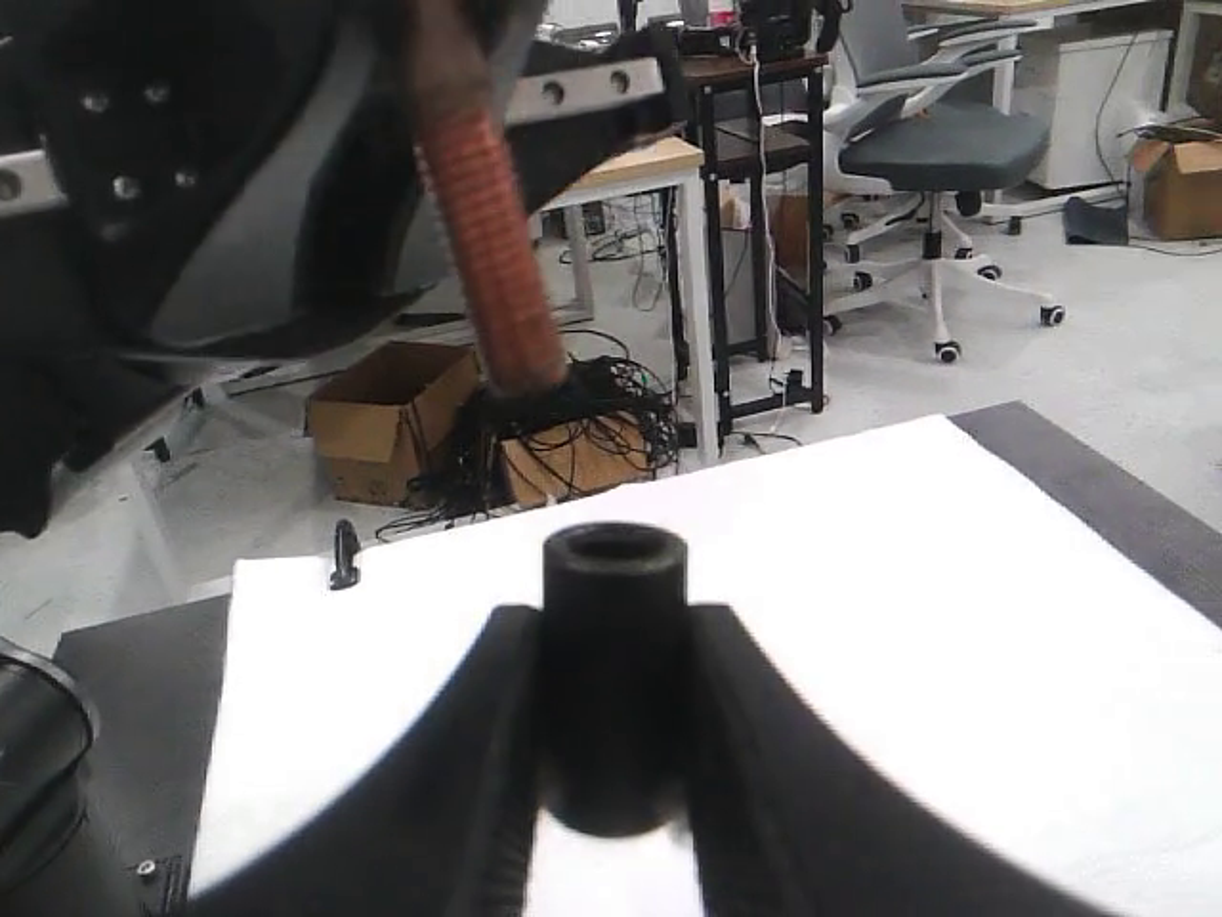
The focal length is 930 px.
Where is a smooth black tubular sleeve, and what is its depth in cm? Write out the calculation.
Location: (611, 575)
Opposite edges: (612, 522), (612, 837)
Span in the image = 837 - 522 = 315 px
Real span ≈ 3.6 cm
Depth = focal length * real span / span in the image = 930 * 3.6 / 315 = 10.6 cm
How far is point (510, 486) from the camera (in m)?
1.95
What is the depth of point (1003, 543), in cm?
66.1
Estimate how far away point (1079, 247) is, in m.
3.01
